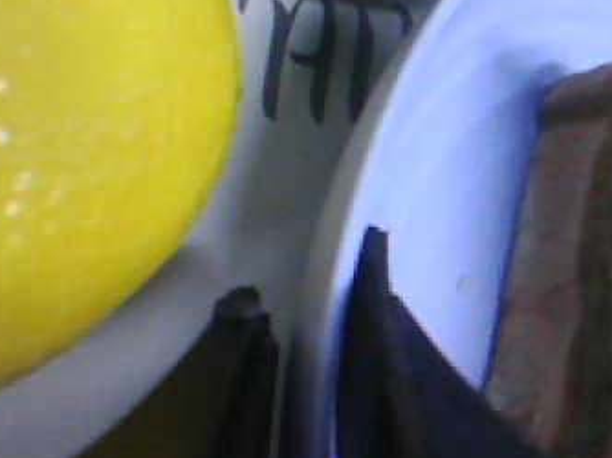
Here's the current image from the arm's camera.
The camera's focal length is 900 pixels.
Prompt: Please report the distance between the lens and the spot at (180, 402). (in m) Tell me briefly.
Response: The spot at (180, 402) lies at roughly 0.091 m from the camera.

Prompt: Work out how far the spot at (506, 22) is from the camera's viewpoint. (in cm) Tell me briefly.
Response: The spot at (506, 22) is at a depth of 17.9 cm.

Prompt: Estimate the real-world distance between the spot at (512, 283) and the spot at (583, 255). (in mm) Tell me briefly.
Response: Straight-line distance, the spot at (512, 283) to the spot at (583, 255): 21 mm.

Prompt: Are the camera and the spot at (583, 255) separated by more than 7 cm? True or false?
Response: true

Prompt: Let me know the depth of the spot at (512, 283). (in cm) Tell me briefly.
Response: From the viewpoint of this photo, the spot at (512, 283) is 17.7 cm away.

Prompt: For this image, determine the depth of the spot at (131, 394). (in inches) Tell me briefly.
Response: The camera is separated from the spot at (131, 394) by 5.8 in.

